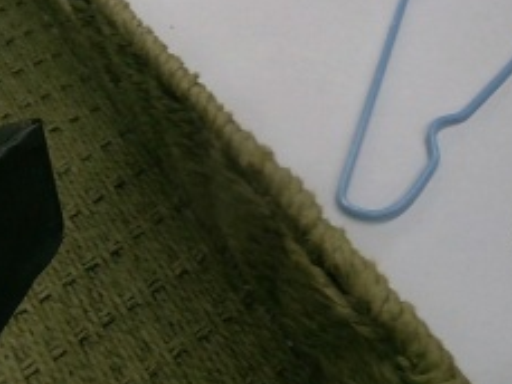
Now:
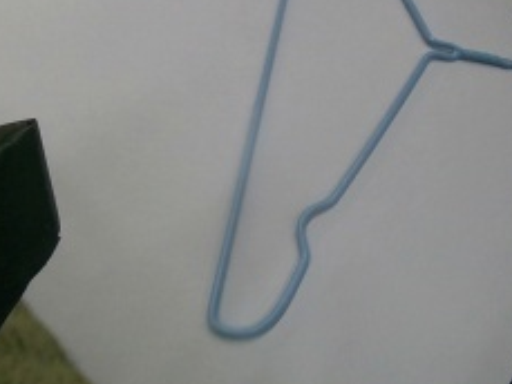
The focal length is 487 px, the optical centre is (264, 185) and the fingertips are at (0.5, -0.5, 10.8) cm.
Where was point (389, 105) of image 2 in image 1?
out of view
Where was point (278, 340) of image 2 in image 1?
[403, 227]
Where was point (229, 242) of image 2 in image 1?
[360, 136]
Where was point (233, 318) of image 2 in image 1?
[361, 201]
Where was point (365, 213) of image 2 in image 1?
[497, 130]
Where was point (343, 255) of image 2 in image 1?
[472, 164]
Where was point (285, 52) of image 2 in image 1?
out of view
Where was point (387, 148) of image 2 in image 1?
out of view
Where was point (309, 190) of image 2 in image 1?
[441, 104]
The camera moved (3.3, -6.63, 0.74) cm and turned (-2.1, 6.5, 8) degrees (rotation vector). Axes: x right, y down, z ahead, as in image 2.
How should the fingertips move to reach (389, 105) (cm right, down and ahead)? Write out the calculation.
Match in image 1: out of view, so can't triangulate
Depth ≈ 28.9 cm
Right of the camera = (x - centre x) · depth / focal length = (389 - 264) · 28.9 / 487 = 7.4 cm
Down from the camera = (y - centre y) · depth / focal length = (105 - 185) · 28.9 / 487 = -4.7 cm
Offset = (right, down, depth) - fingertips = (7.4, -4.7, 28.9) - (0.5, -0.5, 10.8) = (6.9, -4.2, 18.1) cm
Between the fingers? no
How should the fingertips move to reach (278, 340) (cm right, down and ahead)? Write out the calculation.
Match in image 1: (403, 227)
Lens distortion: small
Corrected for the turn = (403, 227) rotated by (2.1, -6.5, -8) degrees = (348, 193)
Shift in y = 193 - 340 = -147 px
Pixels from centre = 193 - 185 = 8 px
Depth = (focal length · move down - pixels from centre · move ahead) / shift = (487 · (-6.63) - 8 · 0.74) / (-147) = (-3228.81 - 5.92) / (-147) = -3234.73 / (-147) = 22.0 cm
Right of the camera = (x - centre x) · depth / focal length = (278 - 264) · 22.0 / 487 = 0.6 cm
Down from the camera = (y - centre y) · depth / focal length = (340 - 185) · 22.0 / 487 = 7.0 cm
Offset = (right, down, depth) - fingertips = (0.6, 7.0, 22.0) - (0.5, -0.5, 10.8) = (0.1, 7.5, 11.2) cm
Between the fingers? no
